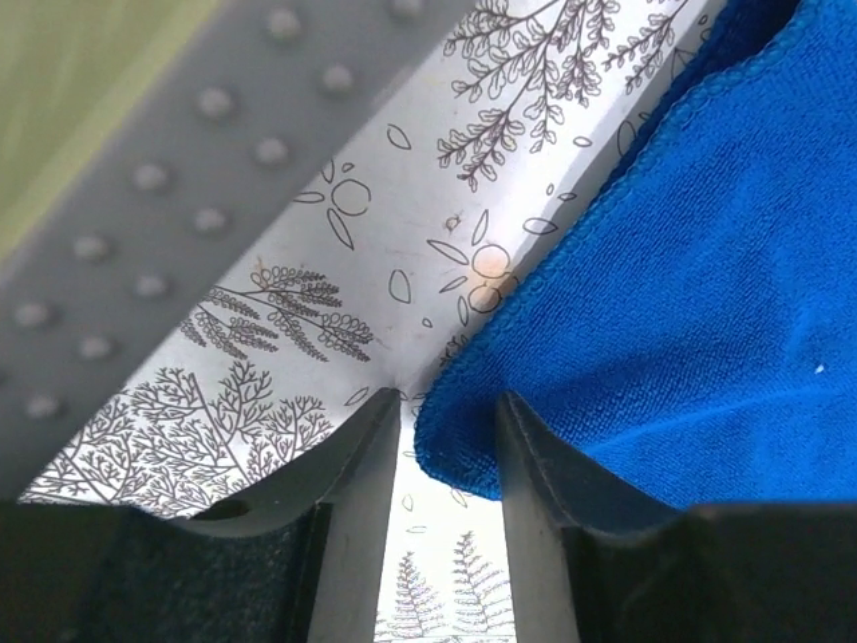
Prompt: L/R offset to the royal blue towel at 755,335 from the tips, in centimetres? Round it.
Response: About 9 centimetres right.

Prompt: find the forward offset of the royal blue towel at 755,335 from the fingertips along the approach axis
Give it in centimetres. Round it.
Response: About 2 centimetres.

